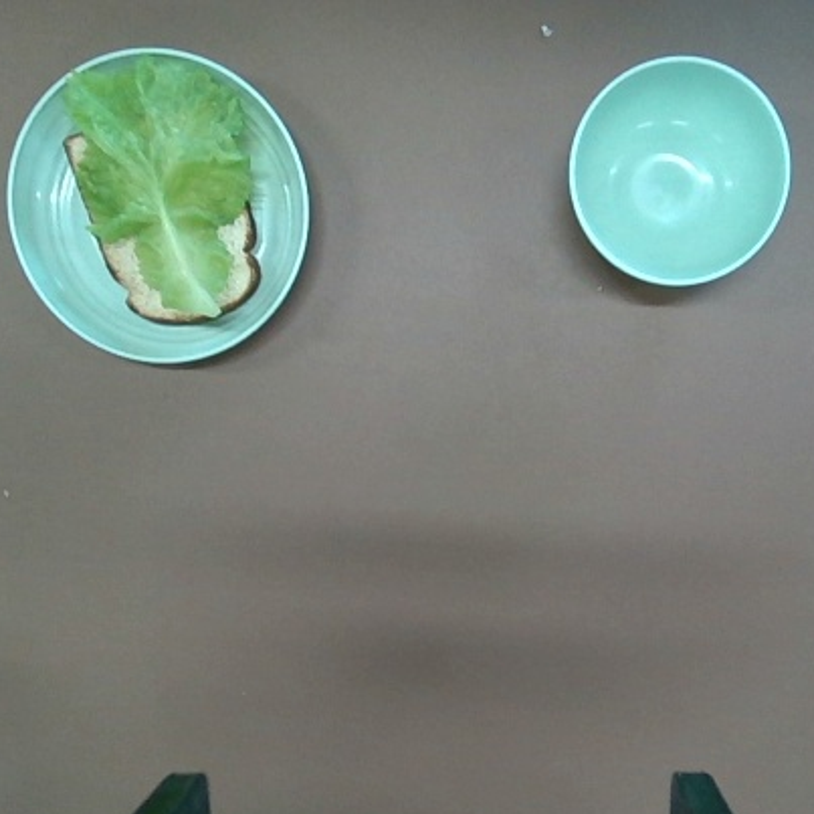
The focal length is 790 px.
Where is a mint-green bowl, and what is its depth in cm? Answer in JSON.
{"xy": [679, 156], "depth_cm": 50.7}
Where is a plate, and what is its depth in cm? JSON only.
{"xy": [61, 257], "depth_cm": 52.9}
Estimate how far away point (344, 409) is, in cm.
55.0
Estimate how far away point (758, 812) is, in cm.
58.2
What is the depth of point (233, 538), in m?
0.56
